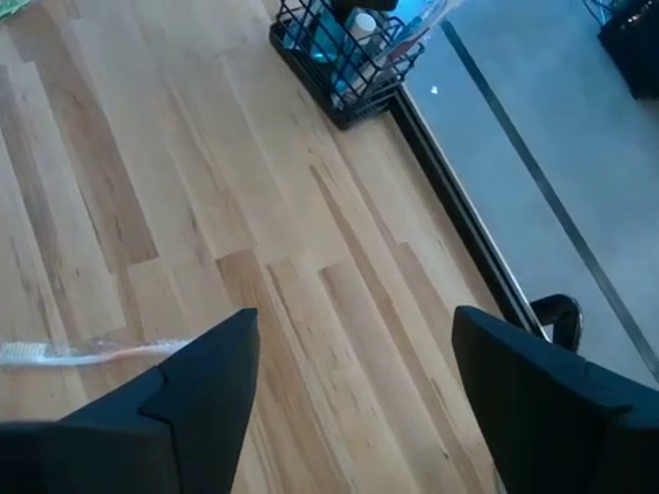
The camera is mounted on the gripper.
Query: How much do I need to move up or down, in my own frame, to center the gripper on the black rack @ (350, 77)? Use m.
Result: 0.059 up
Query: Need depth of the white cap from the camera. Use m.
Result: 0.453
Query: Moving forward 0.2 m along where it's aimed, does the hand stay short of the black rack? (yes/no)
Result: Yes
Query: wrist cam: the white cap above or below the jaws' center line, how far
Use m.
Result: 0.106 up
